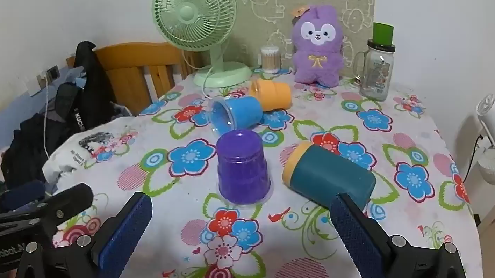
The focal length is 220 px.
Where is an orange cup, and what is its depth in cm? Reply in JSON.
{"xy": [274, 95], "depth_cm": 40.6}
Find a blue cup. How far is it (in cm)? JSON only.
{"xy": [243, 112], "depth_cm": 35.5}
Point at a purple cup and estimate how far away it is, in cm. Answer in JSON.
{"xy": [245, 183], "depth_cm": 24.3}
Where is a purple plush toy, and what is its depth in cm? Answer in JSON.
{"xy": [316, 36], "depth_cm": 48.1}
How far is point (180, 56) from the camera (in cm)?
70.7
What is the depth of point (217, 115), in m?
0.39
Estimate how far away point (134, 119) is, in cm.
47.5
